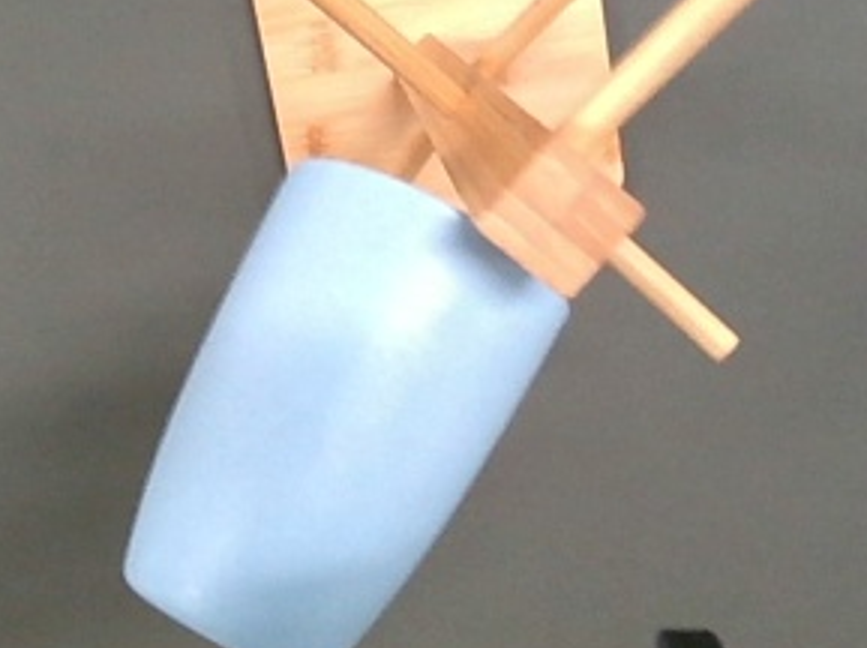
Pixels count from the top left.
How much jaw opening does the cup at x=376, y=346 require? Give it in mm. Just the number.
70

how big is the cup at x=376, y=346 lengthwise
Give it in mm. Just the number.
107

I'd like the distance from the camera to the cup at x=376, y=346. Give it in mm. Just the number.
252

